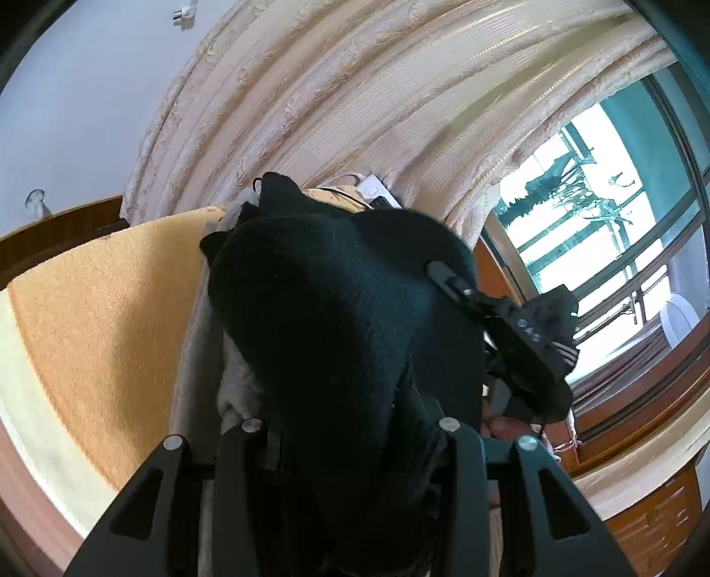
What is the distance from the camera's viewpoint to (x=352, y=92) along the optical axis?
16.79 inches

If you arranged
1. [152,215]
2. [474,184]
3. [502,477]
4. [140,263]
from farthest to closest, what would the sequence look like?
1. [152,215]
2. [474,184]
3. [140,263]
4. [502,477]

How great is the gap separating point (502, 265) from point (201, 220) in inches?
24.94

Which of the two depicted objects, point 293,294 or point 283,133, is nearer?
point 293,294

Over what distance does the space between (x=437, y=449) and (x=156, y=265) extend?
192 millimetres

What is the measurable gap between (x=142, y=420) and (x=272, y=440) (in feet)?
0.301

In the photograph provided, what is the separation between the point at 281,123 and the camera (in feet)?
1.615

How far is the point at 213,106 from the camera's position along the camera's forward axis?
454 mm

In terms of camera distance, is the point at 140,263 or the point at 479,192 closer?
the point at 140,263

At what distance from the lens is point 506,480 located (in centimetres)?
6.2

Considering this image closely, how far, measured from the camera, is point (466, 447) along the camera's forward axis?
0.226ft

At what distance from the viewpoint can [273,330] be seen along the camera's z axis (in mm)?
83

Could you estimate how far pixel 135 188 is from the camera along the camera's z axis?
0.601 metres

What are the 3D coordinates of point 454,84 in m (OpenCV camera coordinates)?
(0.209, -0.436, 0.389)

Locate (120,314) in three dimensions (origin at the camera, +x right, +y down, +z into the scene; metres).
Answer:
(-0.138, 0.008, 0.122)

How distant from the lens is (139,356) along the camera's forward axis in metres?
0.120

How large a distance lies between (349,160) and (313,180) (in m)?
0.093
